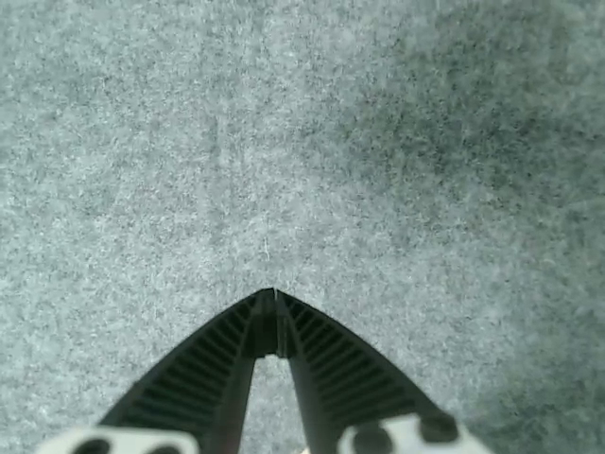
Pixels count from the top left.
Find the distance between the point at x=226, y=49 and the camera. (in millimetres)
about 187 mm
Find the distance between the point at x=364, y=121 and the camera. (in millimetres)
about 187 mm
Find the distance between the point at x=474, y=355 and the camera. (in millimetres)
about 199 mm
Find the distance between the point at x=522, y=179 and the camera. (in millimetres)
about 184 mm
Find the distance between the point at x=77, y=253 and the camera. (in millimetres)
about 216 mm
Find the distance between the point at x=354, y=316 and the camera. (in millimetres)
about 202 mm
